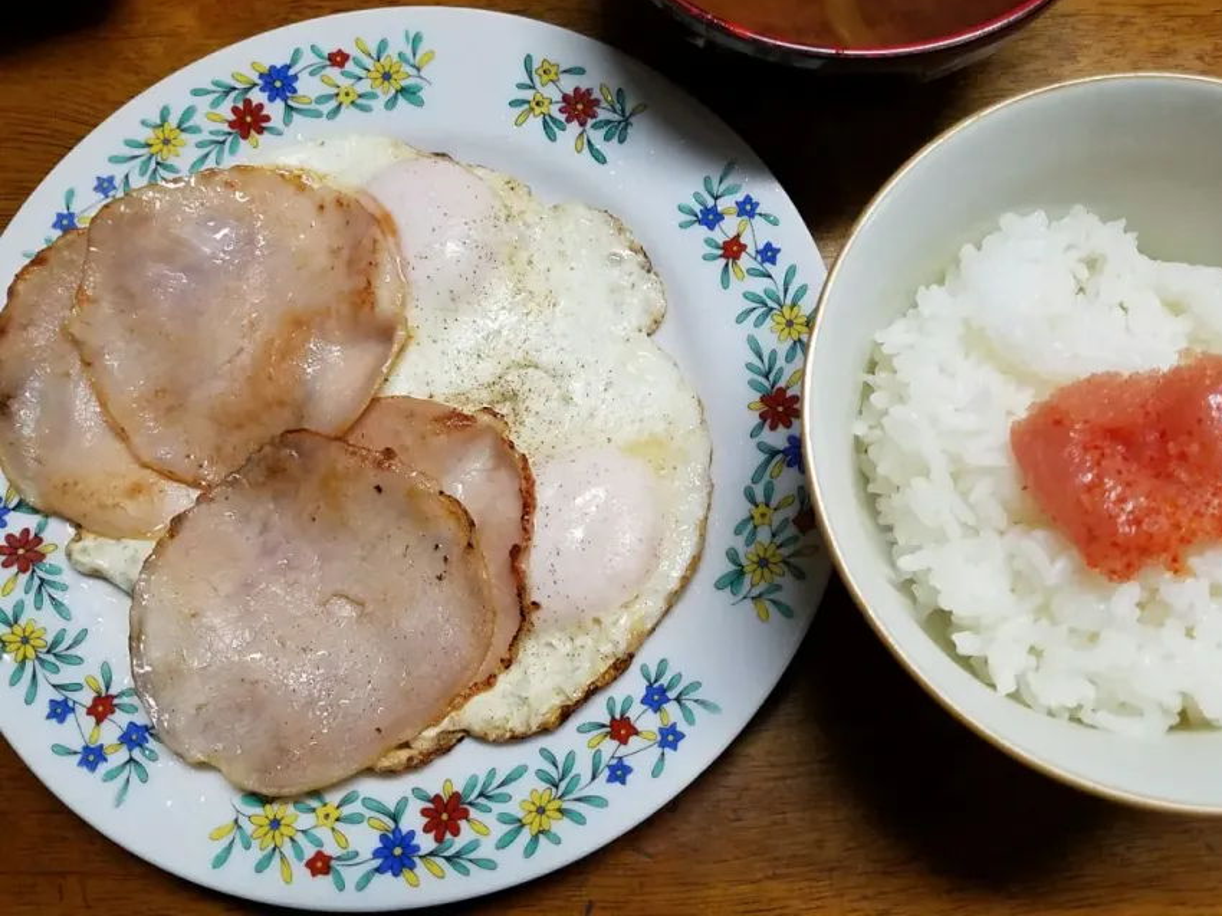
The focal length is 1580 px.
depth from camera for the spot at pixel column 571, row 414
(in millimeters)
353 mm
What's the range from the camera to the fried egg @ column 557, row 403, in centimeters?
35.4 cm
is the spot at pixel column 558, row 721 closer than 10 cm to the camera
Nope
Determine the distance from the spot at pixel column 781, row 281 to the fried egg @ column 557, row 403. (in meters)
0.057 m
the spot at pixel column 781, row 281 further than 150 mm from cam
Yep
